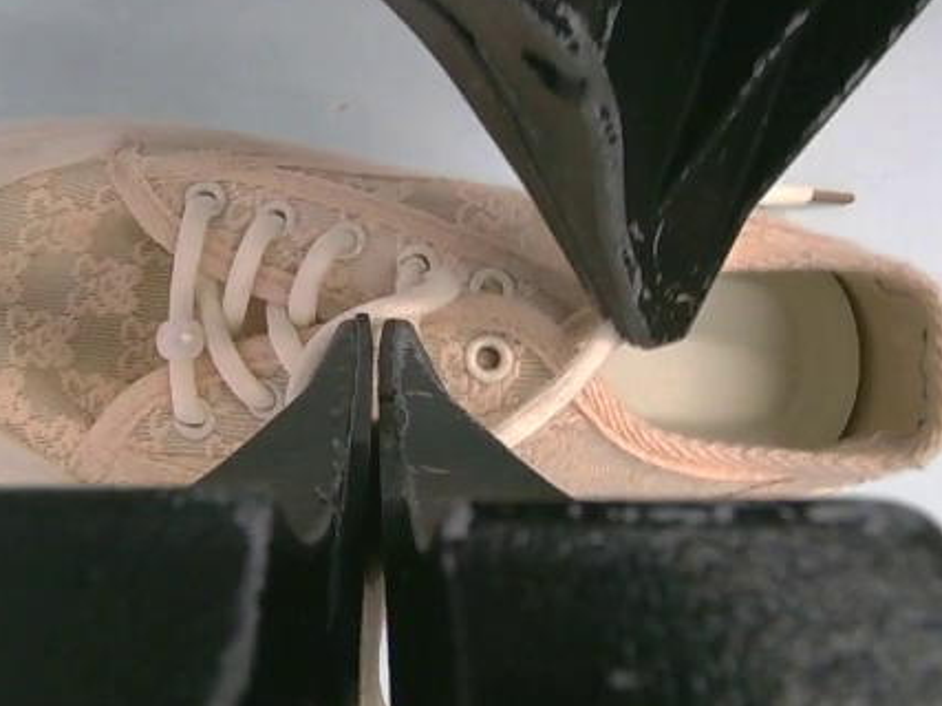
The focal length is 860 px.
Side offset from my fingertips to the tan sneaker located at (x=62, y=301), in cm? 7.0cm to the left.
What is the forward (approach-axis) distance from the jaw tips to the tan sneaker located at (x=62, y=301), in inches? 1.2in.
